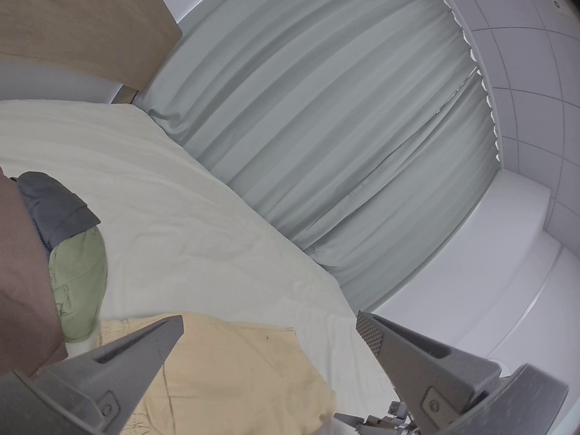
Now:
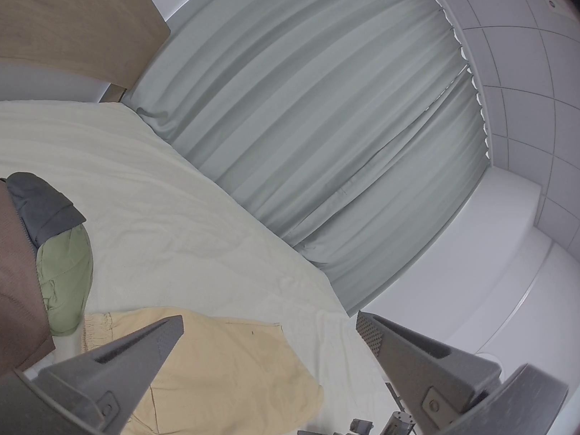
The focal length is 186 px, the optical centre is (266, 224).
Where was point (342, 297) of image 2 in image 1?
[351, 301]
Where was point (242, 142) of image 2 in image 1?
[254, 144]
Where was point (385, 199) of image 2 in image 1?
[397, 203]
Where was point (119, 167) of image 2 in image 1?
[133, 169]
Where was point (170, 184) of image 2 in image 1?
[183, 186]
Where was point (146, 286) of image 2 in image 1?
[162, 290]
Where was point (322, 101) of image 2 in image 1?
[334, 103]
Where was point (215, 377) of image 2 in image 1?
[232, 383]
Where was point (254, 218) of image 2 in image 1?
[265, 221]
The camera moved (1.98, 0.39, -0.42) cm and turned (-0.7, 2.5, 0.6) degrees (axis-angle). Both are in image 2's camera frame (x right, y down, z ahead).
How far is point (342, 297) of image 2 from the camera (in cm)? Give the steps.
In image 1: (351, 301)
Lens distortion: too large to triangulate
Estimated depth: about 181.6 cm
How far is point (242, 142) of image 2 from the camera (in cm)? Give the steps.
In image 1: (254, 144)
Lens distortion: small
Without the rotation = (254, 144) rotated by (0.7, -2.5, -0.6) degrees = (245, 141)
Parallax in x = 245 - 242 = 3 px, too small to triangulate
Estimated depth: about 102.3 cm
